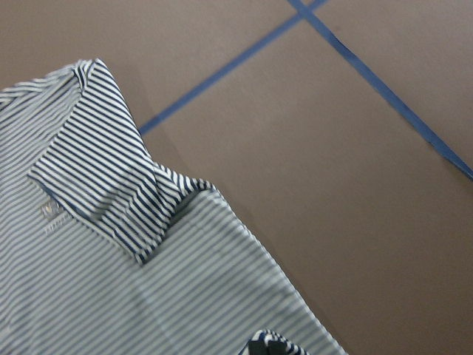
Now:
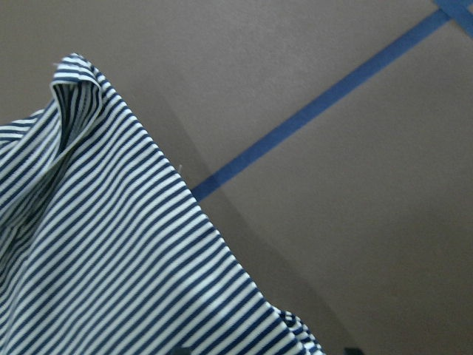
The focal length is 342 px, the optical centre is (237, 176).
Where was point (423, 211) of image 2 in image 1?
[286, 119]
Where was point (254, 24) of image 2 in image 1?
[195, 20]
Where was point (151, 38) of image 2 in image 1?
[129, 28]
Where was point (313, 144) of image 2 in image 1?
[227, 87]
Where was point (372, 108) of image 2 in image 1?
[261, 66]
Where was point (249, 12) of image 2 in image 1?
[192, 13]
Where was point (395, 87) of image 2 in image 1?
[274, 54]
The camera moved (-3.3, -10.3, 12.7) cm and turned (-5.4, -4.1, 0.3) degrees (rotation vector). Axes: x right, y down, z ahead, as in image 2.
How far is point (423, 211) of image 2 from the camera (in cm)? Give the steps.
In image 1: (286, 119)
Lens distortion: small
Without the rotation = (286, 119) rotated by (5.4, 4.1, -0.3) degrees = (312, 84)
Disparity in y = 84 - 211 = -127 px
Pixels from centre = 84 - 176 = -92 px
Depth = (focal length · move down - pixels from centre · move ahead) / disparity = (342 · (-10.3) - (-92) · 12.7) / (-127) = (-3522.6 - (-1168.4)) / (-127) = -2354.2 / (-127) = 18.5 cm
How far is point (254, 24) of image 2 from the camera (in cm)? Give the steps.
In image 1: (195, 20)
Lens distortion: small
Without the rotation = (195, 20) rotated by (5.4, 4.1, -0.3) degrees = (217, -19)
Disparity in y = -19 - 24 = -43 px
Pixels from centre = -19 - 176 = -195 px
Depth = (focal length · move down - pixels from centre · move ahead) / disparity = (342 · (-10.3) - (-195) · 12.7) / (-43) = (-3522.6 - (-2476.5)) / (-43) = -1046.1 / (-43) = 24.3 cm
